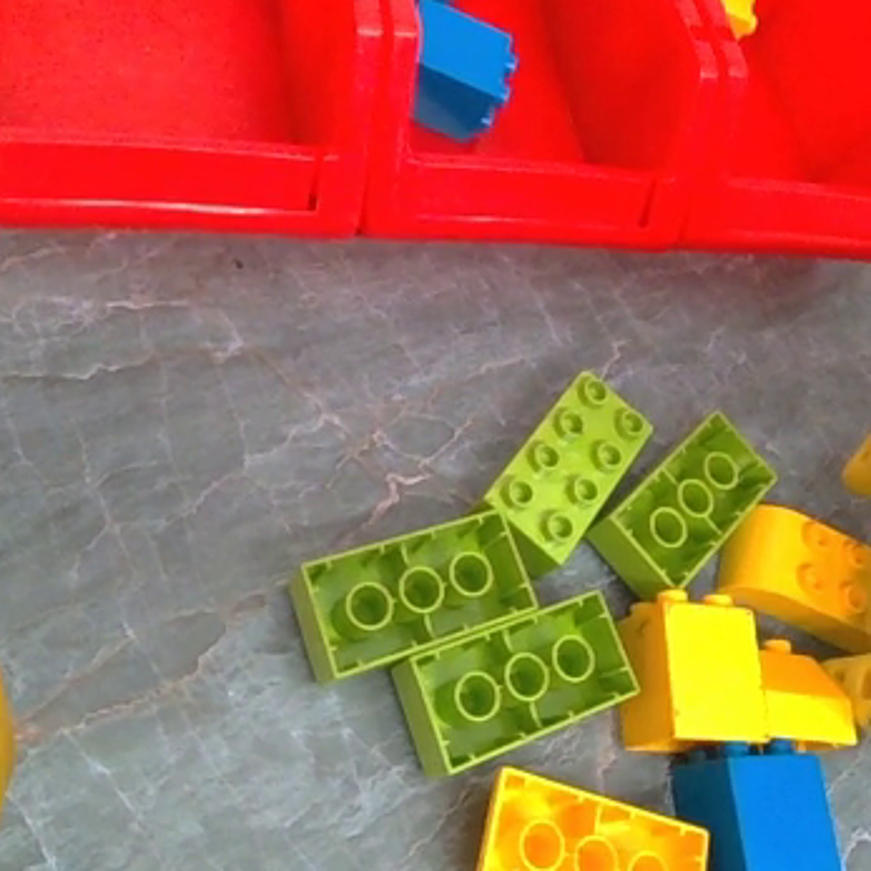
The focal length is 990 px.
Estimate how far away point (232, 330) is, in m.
0.316
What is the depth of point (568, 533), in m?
0.303
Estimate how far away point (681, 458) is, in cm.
33.8
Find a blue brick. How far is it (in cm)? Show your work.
Pixel: (756, 824)
Edges: (710, 841), (830, 815)
Size in pixels = sqrt((830 - 710)**2 + (841 - 815)**2) = 123 px
Actual size ~ 3.6 cm
Distance from the camera = focal length * actual size / size in pixels = 990 * 3.6 / 123 = 29.0 cm
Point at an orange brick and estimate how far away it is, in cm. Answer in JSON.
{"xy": [591, 852], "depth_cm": 26.4}
